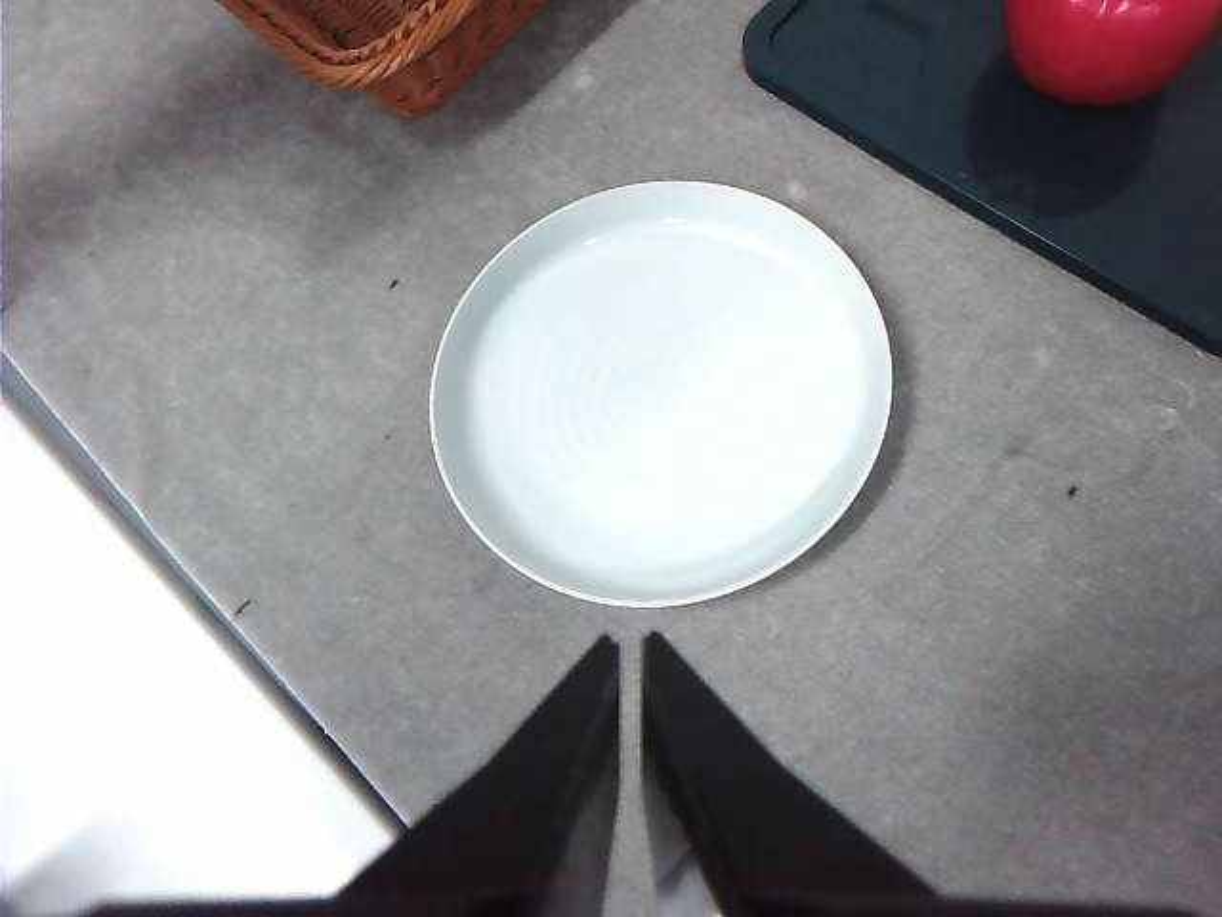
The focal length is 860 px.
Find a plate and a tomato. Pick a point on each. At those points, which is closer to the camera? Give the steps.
Plate: at (659, 390), depth ≈ 35.8 cm
Tomato: at (1108, 41), depth ≈ 31.8 cm
Compare the depths: 31.8 < 35.8
Answer: tomato
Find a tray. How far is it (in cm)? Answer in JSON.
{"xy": [1070, 172], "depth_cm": 35.7}
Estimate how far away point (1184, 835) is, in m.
0.28
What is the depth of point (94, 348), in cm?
42.2
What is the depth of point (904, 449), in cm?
33.5
